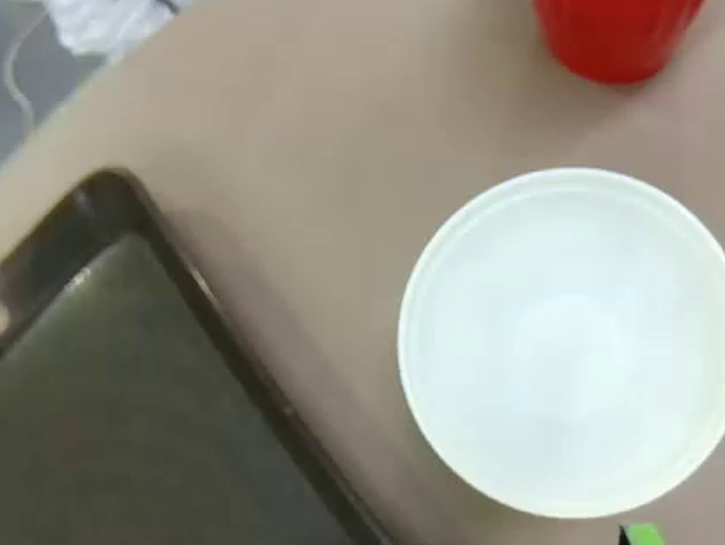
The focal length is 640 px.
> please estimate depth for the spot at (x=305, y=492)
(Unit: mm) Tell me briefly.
The distance between the lens and the spot at (x=305, y=492) is 237 mm.
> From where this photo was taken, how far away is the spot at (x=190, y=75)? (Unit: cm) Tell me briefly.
The camera is separated from the spot at (x=190, y=75) by 31.1 cm.
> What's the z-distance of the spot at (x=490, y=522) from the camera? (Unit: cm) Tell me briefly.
From the lens, the spot at (x=490, y=522) is about 23.2 cm away.
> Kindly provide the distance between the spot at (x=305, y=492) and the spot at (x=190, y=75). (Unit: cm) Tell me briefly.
distance from the spot at (x=305, y=492) to the spot at (x=190, y=75) is roughly 21.0 cm
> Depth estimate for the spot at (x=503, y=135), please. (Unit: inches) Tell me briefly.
From the viewpoint of this photo, the spot at (x=503, y=135) is 11.0 in away.
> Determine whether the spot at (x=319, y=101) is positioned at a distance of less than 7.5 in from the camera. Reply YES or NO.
NO
